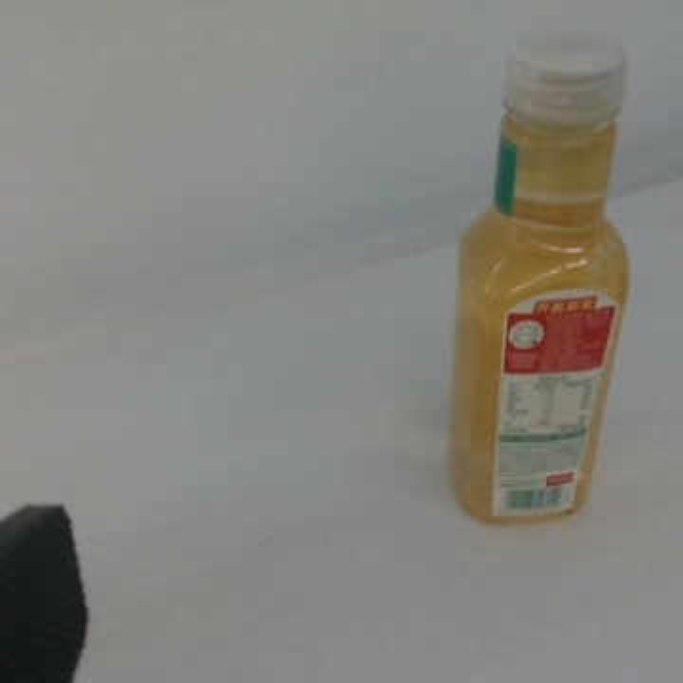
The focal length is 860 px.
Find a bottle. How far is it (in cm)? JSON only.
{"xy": [541, 293], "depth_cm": 30.9}
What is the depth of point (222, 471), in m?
0.422
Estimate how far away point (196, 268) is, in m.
0.572
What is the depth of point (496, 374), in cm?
33.4
